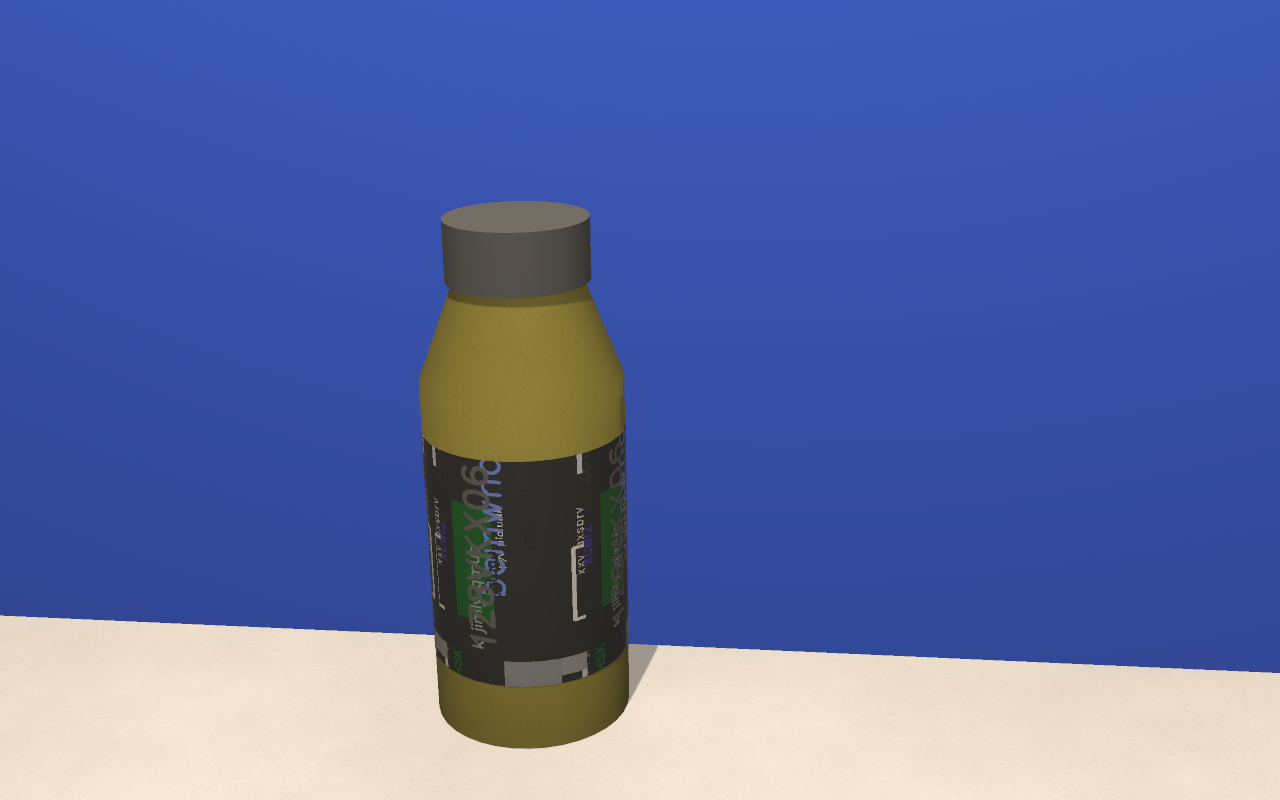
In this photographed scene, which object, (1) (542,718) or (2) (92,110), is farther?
(2) (92,110)

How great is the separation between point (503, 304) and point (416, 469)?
0.357m

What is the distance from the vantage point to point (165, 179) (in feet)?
1.986

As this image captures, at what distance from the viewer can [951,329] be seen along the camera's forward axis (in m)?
0.589

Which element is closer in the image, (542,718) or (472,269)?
(472,269)

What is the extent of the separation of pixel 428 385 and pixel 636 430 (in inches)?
12.72

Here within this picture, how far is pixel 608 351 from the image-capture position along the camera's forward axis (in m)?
0.303

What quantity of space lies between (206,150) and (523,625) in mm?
363

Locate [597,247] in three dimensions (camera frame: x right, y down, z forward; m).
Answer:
(-0.017, -0.061, 0.594)

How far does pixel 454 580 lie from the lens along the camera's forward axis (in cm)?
30.7

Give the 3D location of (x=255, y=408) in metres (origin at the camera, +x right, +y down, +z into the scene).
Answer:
(-0.165, 0.004, 0.635)

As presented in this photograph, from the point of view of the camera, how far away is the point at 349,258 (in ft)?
1.994

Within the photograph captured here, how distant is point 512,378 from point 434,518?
3.9cm

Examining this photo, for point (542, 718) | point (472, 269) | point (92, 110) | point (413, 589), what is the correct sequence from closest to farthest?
point (472, 269), point (542, 718), point (92, 110), point (413, 589)

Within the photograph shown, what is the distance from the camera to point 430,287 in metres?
0.608

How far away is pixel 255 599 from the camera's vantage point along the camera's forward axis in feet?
2.187

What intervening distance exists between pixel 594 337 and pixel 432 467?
0.043 meters

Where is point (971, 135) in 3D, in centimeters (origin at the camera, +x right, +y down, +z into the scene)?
(12.6, -10.1, 56.3)

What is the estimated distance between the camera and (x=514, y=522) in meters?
0.297

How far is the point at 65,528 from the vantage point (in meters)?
0.665

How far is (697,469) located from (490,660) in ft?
1.046

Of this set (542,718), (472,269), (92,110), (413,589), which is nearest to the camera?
(472,269)

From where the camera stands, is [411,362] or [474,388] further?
[411,362]
